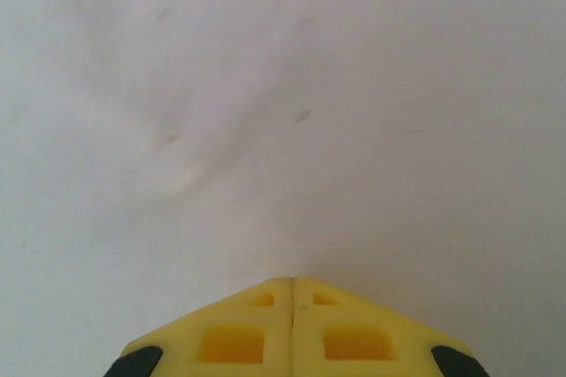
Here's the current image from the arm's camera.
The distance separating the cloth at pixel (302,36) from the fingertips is 2.4 inches.
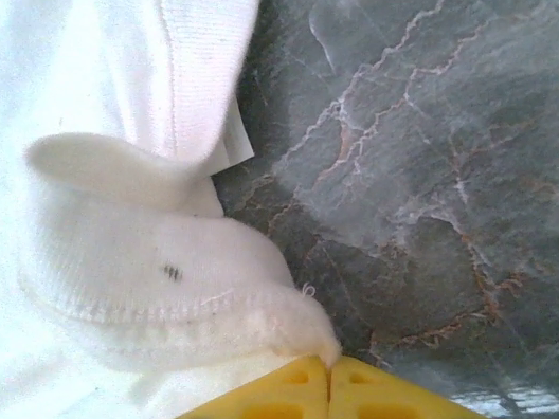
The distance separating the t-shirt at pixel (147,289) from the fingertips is 1.8 inches.
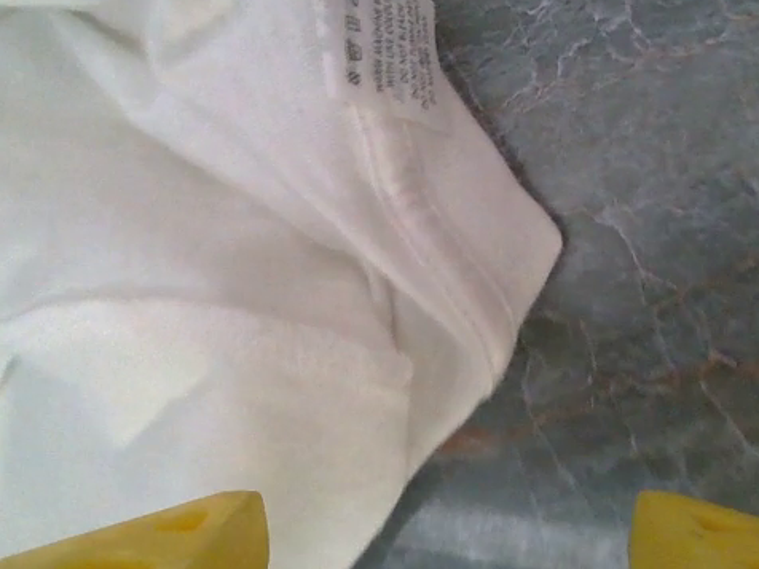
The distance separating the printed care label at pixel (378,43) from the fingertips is 3.2 inches.
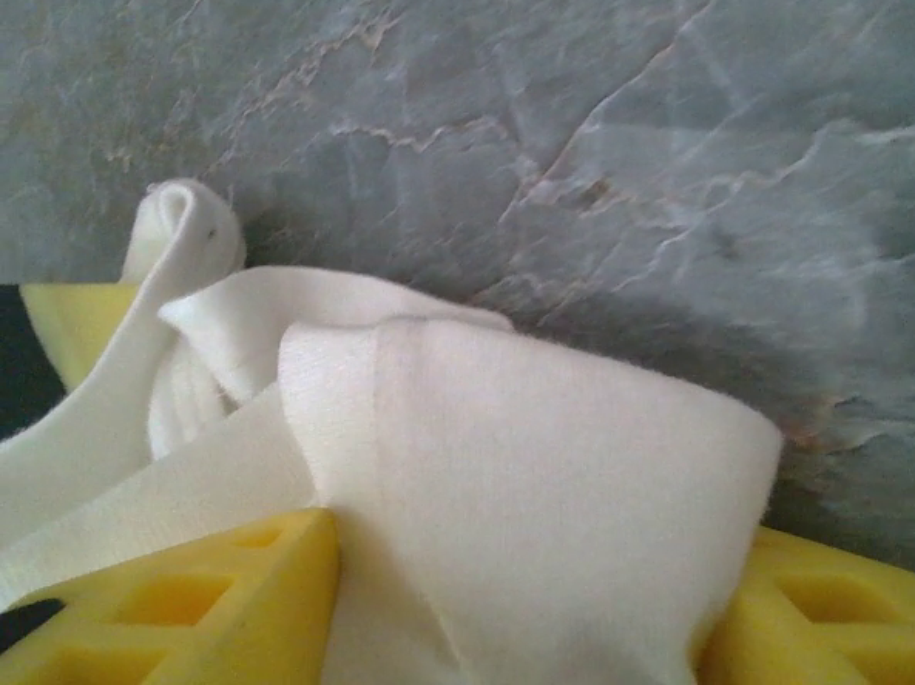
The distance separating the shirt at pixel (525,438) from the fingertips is 1.0 inches.
